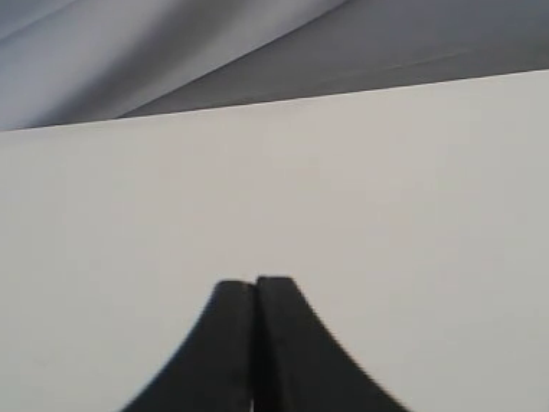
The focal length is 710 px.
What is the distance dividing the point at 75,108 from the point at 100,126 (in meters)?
0.433

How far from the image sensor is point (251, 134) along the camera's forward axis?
60.6 cm

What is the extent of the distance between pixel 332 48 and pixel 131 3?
0.993 ft

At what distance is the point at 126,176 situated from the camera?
575mm

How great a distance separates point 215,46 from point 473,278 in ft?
2.350

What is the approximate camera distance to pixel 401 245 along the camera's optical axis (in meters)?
0.451

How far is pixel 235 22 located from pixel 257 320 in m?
0.965

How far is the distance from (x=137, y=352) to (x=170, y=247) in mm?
99

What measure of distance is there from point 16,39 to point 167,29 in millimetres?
214

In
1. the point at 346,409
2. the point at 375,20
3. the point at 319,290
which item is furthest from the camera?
the point at 375,20

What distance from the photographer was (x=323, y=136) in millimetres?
586

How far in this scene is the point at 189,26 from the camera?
101.5 centimetres

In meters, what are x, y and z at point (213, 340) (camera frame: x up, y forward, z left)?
(-0.018, 0.094, 0.008)

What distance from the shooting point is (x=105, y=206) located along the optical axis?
54.3 cm

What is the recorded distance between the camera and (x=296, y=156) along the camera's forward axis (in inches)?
22.29

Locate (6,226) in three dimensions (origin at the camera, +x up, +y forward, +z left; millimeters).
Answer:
(-16, 538, 205)

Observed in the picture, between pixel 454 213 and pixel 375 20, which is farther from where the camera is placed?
pixel 375 20

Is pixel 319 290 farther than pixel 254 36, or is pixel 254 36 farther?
pixel 254 36

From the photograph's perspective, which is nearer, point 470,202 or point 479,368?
point 479,368

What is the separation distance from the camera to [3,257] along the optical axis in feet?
1.648

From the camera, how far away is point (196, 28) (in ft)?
3.342

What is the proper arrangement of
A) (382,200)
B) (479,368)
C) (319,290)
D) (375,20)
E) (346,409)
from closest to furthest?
(346,409)
(479,368)
(319,290)
(382,200)
(375,20)

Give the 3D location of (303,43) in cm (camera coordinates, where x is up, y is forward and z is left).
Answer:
(24.4, 105.7, -4.3)
